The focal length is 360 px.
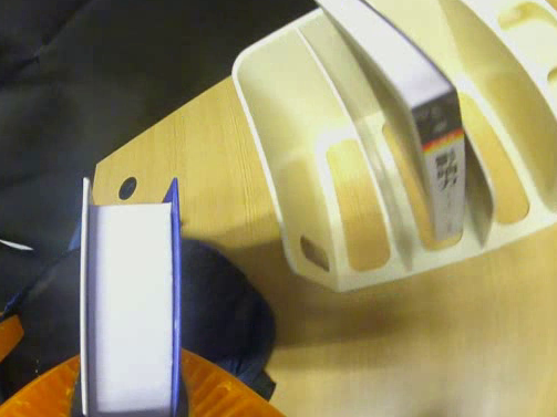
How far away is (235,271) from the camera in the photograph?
0.454 metres

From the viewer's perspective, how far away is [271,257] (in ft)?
1.563

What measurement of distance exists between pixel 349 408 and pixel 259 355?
14.2cm

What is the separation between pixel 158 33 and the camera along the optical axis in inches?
19.35

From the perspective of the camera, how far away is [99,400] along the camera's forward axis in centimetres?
9.1

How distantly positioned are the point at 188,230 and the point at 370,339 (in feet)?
1.168

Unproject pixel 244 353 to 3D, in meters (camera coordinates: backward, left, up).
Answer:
(-0.400, 0.027, -0.197)

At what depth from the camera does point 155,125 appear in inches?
29.20

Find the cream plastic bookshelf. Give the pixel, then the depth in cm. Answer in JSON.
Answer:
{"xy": [377, 240], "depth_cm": 41.1}

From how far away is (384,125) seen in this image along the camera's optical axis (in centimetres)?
44.9

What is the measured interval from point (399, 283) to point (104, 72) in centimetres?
59.5

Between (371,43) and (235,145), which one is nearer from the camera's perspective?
(371,43)

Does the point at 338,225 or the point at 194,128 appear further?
the point at 194,128

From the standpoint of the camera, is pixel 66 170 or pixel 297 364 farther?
pixel 66 170

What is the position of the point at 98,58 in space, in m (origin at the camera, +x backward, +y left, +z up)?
(-0.496, 0.282, 0.301)

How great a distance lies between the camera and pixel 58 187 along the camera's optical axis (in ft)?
2.701

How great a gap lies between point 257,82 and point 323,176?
0.165 metres

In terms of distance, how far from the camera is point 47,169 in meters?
0.747
